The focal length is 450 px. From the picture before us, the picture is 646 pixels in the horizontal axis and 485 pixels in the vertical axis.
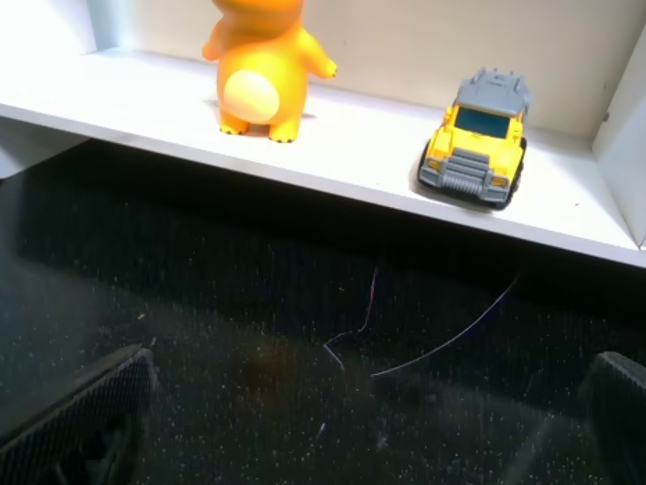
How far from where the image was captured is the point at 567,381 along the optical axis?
0.948 ft

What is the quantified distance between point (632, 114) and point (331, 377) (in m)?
0.290

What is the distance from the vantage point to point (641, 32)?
1.156 feet

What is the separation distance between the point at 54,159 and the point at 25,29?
122 millimetres

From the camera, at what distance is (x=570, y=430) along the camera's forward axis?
0.259 metres

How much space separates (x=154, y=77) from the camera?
17.52 inches

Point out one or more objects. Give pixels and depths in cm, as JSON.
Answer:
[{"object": "orange duck", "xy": [263, 77], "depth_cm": 30.7}]

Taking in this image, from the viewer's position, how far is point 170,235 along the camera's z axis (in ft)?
1.275

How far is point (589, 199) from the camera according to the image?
1.011ft

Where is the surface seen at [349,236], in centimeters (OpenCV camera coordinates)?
(2.5, -0.5, 40.7)

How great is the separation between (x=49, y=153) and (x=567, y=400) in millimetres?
511

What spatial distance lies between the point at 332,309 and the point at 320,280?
1.33 inches

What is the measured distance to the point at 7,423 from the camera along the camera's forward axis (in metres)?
0.066

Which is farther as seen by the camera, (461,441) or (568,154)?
(568,154)

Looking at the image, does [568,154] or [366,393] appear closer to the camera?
[366,393]

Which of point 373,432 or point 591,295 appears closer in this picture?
point 373,432

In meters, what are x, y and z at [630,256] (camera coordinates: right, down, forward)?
(0.188, 0.009, 0.265)

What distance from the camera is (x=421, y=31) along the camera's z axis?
16.17 inches
